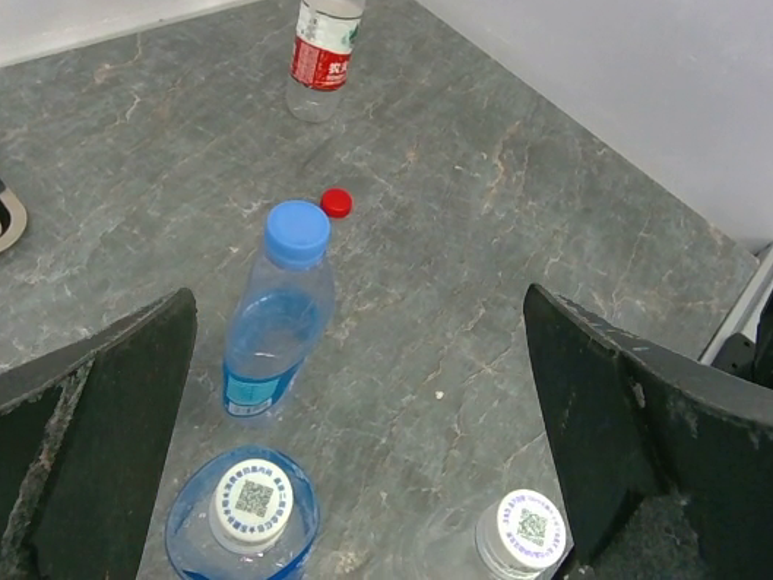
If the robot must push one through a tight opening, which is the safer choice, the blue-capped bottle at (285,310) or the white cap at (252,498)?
the white cap
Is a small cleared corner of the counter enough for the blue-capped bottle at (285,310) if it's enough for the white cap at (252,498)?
no
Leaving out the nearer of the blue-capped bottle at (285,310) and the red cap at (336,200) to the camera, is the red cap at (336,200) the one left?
yes
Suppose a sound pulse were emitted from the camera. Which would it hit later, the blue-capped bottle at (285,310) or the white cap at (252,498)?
the blue-capped bottle
